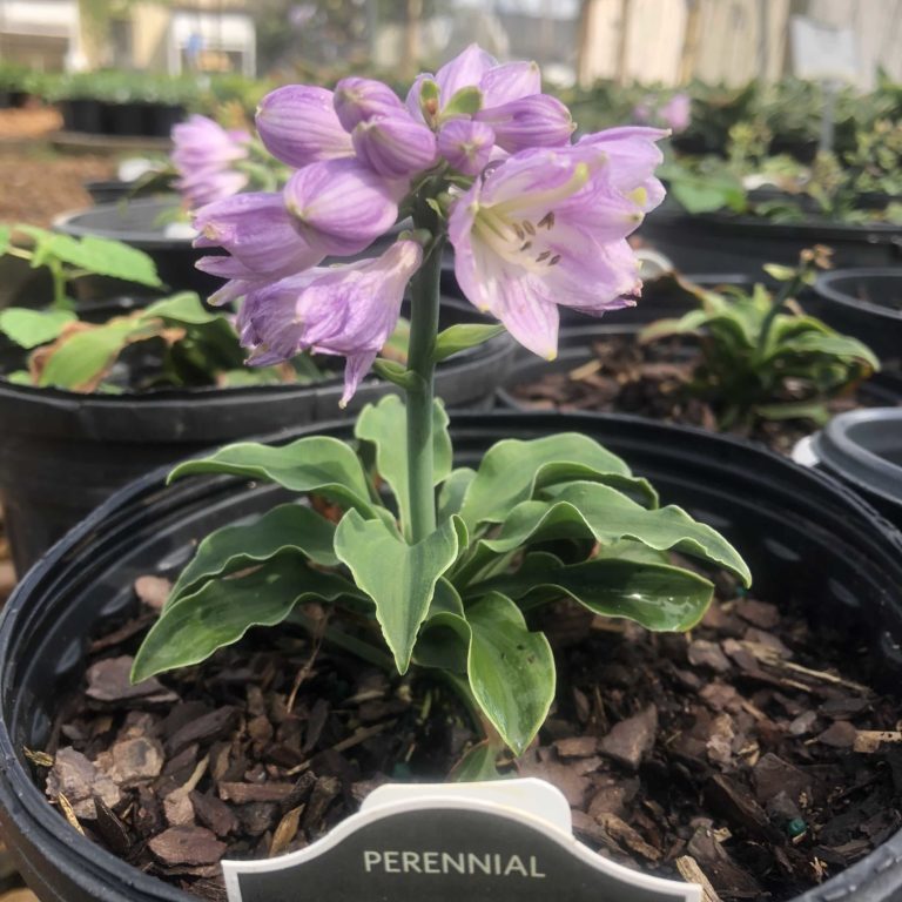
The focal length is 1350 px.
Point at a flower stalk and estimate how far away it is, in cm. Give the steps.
Location: (422, 377)
Endpoints: (415, 542), (426, 206)
Apparent size = sqrt((426 - 415)^2 + (542 - 206)^2) = 336 px
True size ≈ 5.8 cm
Depth = focal length * true size / apparent size = 1350 * 5.8 / 336 = 23.3 cm
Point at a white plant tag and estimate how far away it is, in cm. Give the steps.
Location: (451, 853)
Endpoints: (222, 863), (694, 884)
Apparent size = sqrt((694 - 222)^2 + (884 - 863)^2) = 472 px
True size ≈ 7.0 cm
Depth = focal length * true size / apparent size = 1350 * 7.0 / 472 = 20.0 cm
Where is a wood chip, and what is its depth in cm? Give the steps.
Location: (187, 846)
Endpoints: (147, 843), (226, 847)
Apparent size = sqrt((226 - 147)^2 + (847 - 843)^2) = 79 px
True size ≈ 1.4 cm
Depth = focal length * true size / apparent size = 1350 * 1.4 / 79 = 23.9 cm
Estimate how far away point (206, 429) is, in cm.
31.1
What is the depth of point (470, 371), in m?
0.33
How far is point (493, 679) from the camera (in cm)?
23.2
